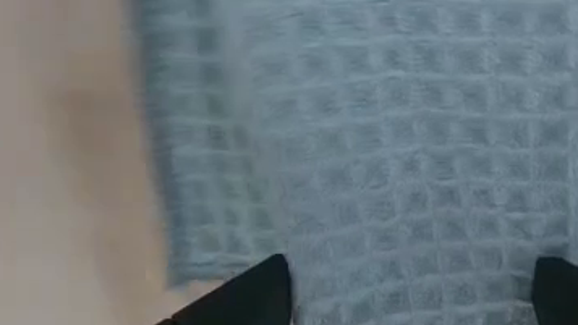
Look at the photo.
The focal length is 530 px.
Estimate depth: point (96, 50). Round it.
0.11 metres
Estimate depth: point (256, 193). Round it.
0.12 metres
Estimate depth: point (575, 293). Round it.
0.08 metres
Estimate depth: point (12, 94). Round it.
0.12 metres
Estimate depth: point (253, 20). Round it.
0.10 metres
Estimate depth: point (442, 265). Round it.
0.11 metres
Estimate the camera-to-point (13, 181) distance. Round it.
0.13 metres
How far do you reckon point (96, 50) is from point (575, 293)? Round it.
0.10 metres
